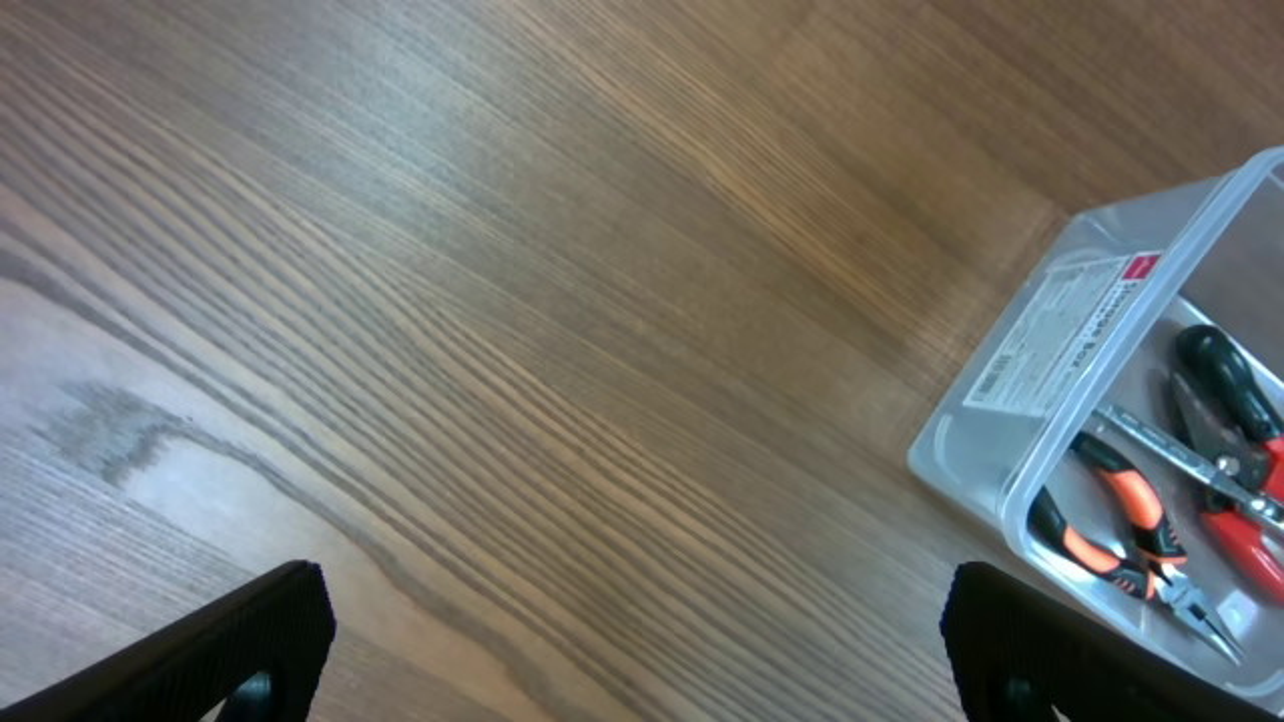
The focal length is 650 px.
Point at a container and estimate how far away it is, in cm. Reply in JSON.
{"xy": [1160, 261], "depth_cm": 23.3}
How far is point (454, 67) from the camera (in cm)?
29.2
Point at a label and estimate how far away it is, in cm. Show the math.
Pixel: (1050, 347)
Endpoints: (1006, 412), (1108, 259)
Span in the image = sqrt((1108 - 1006)**2 + (412 - 259)**2) = 184 px
Physical span ~ 7.8 cm
Distance = focal length * physical span / span in the image = 650 * 7.8 / 184 = 27.6 cm
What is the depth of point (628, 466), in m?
0.316
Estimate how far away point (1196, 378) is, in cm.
34.2
